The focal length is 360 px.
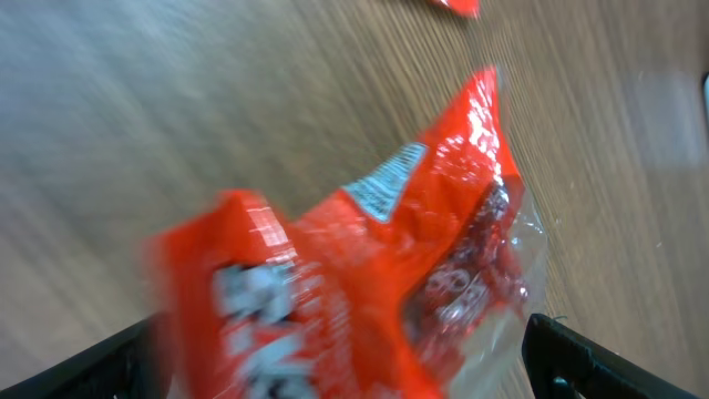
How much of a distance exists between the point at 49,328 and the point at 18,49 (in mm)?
83

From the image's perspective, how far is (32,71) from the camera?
0.102 metres

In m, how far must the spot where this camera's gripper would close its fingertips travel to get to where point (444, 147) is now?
0.065

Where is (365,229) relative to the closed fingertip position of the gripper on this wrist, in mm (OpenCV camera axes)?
(5, -24, 24)

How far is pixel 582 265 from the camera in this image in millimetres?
219

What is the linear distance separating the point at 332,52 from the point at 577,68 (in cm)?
14.8

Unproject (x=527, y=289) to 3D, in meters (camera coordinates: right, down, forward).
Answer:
(0.099, 0.051, 0.200)

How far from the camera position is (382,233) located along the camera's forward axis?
0.388 ft

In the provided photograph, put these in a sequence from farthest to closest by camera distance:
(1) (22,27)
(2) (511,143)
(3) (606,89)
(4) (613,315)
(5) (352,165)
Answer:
1. (4) (613,315)
2. (3) (606,89)
3. (2) (511,143)
4. (5) (352,165)
5. (1) (22,27)

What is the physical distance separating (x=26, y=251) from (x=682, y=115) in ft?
1.204

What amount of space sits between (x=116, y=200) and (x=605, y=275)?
27.1 centimetres

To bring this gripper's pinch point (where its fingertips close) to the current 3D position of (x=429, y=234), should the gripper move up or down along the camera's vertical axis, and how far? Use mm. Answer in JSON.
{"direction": "up", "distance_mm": 23}

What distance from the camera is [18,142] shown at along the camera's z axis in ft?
0.336

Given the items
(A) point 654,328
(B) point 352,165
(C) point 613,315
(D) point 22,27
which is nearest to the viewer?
(D) point 22,27

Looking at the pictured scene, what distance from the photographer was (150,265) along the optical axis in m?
0.120

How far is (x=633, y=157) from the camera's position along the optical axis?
230 mm

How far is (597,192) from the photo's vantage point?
218mm

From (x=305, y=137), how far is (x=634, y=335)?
10.84 inches

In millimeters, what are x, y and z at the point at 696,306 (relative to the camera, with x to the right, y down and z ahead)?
(278, 87, 287)

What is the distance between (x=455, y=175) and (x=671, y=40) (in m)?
0.234

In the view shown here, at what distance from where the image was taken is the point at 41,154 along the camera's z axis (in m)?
0.105

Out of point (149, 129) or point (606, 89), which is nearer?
point (149, 129)

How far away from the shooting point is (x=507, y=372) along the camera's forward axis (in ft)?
0.659

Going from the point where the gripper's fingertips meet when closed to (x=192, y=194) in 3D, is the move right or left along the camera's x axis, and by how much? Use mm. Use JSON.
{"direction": "left", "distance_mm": 54}

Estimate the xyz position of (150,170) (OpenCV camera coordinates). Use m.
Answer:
(-0.066, -0.009, 0.117)

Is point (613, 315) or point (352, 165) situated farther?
point (613, 315)

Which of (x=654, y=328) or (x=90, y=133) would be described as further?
(x=654, y=328)
